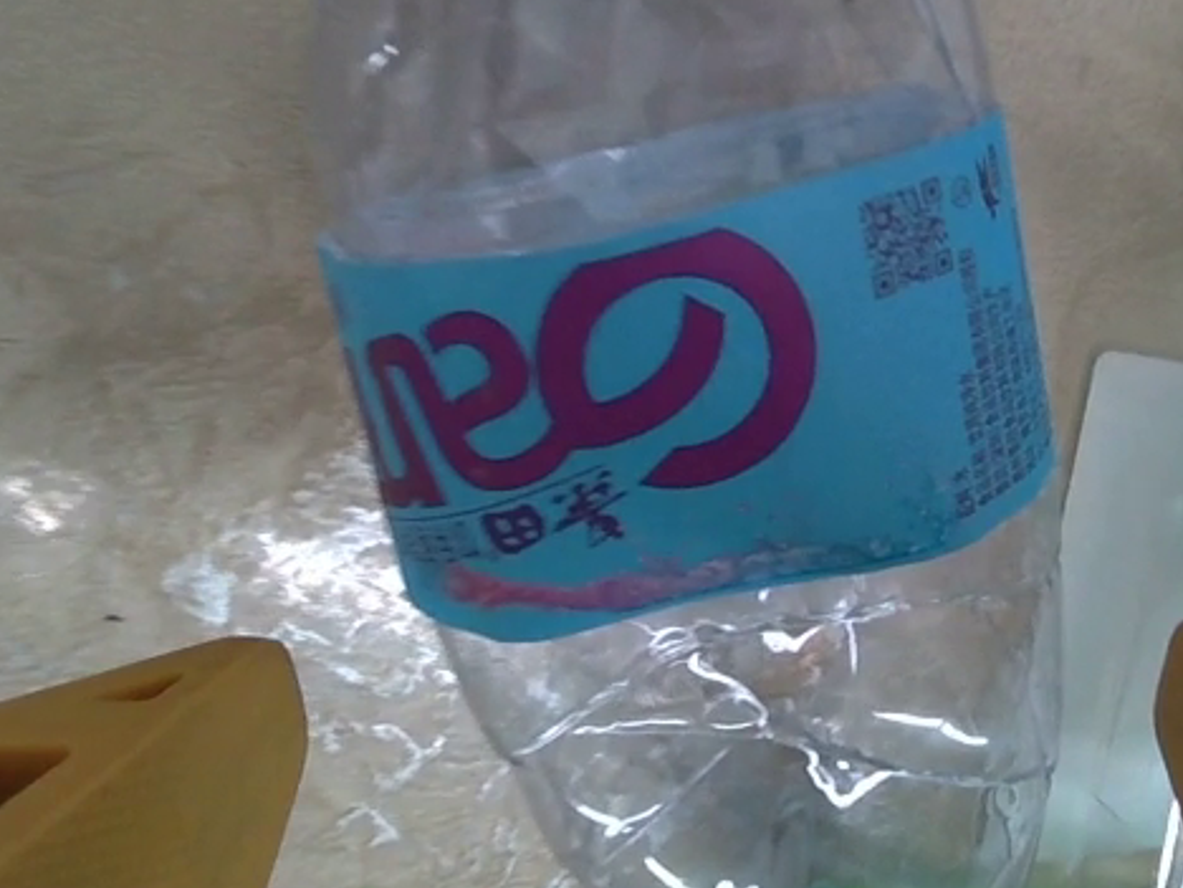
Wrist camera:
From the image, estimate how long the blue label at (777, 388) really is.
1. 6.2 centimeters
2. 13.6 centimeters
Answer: 1
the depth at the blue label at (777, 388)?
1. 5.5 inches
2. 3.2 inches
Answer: 2
